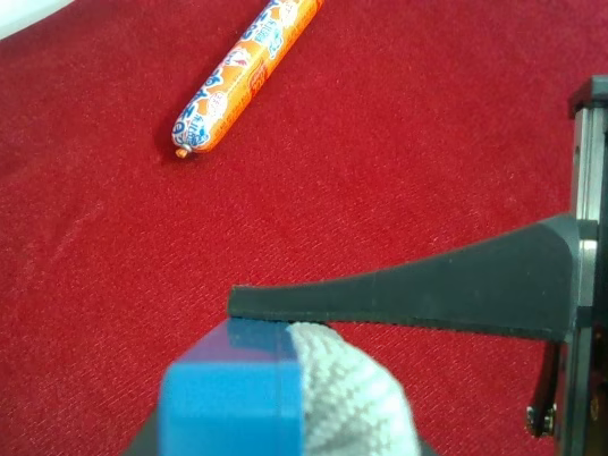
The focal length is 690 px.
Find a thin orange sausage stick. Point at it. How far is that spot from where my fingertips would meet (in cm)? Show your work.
Where the fingertips would meet: at (269, 434), depth ≈ 12.0 cm
Thin orange sausage stick: at (245, 74), depth ≈ 42.1 cm
Ahead = object depth − fingertip depth = 42.1 − 12.0 = 30.1 cm
Right of the fingertips ≈ -0.6 cm
Down from the fingertips ≈ -14.9 cm
Straight-line distance = √(ahead² + right² + down²) = √(30.1² + (-0.6)² + (-14.9)²) = 33.6 cm
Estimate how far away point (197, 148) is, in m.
0.409
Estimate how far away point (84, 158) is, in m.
0.406
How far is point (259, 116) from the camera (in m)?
0.449
